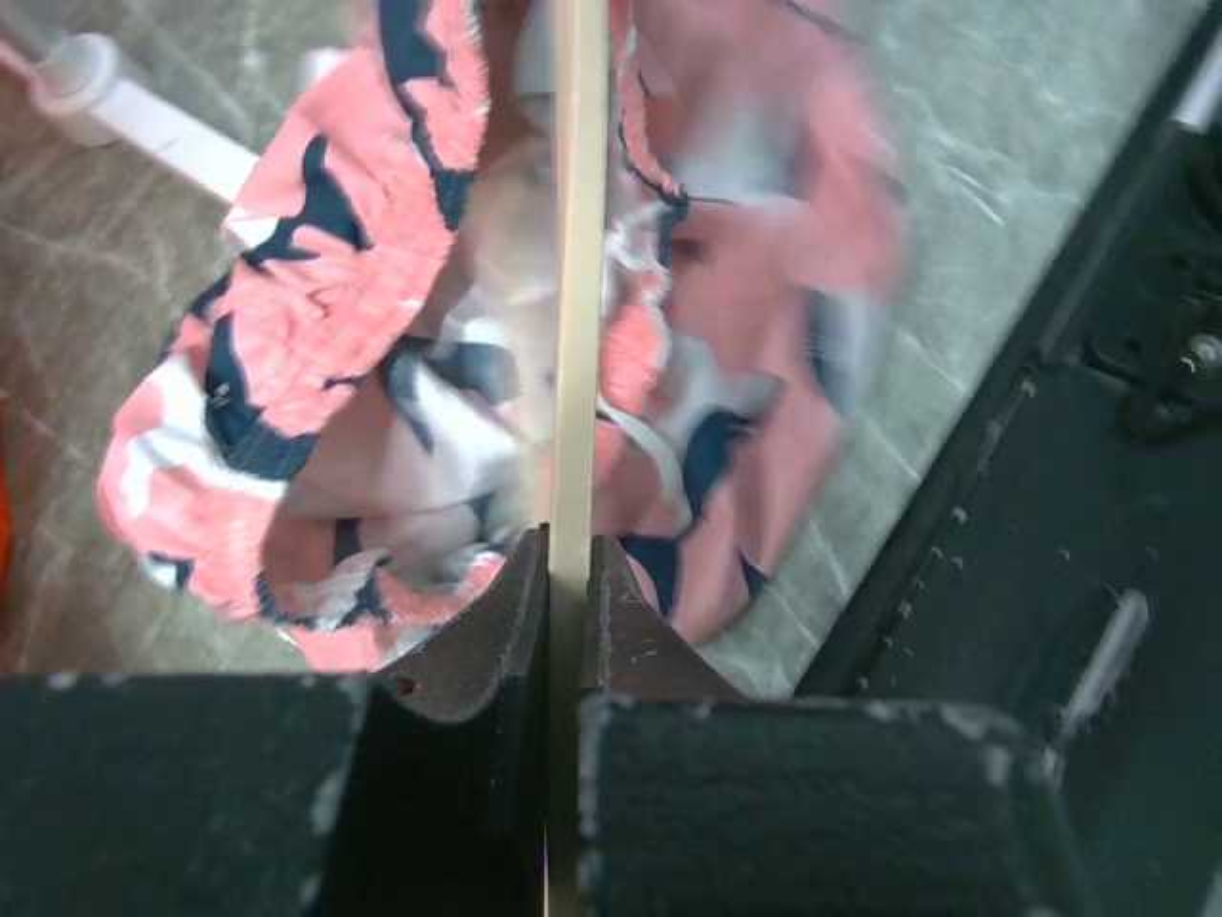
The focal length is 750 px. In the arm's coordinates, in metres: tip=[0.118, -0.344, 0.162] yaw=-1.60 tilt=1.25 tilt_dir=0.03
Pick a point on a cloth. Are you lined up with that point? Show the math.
Cloth: at (308, 381)
Where the gripper would land if lowered straight down: (578, 552)
Offset right in the picture ≈ -0.093 m
Offset up in the picture ≈ 0.064 m
Picture right, in the arm's axes = (cos(yaw), sin(yaw)) = (cos(-1.60), sin(-1.60)) = (-0.029, -1.000)
Picture up, in the arm's axes = (-sin(yaw), cos(yaw)) = (1.000, -0.029)
Move = offset right · picture right + offset up · picture up = -0.093 · (-0.029, -1.000) + 0.064 · (1.000, -0.029) = (0.067, 0.091) m
Target = tip + move = (0.118, -0.344) + (0.067, 0.091) = (0.185, -0.253) m
Distance to move = √(0.067² + 0.091²) = 0.113 m
Lined up (within 0.02 m)? 0.113 ≥ 0.02, so no
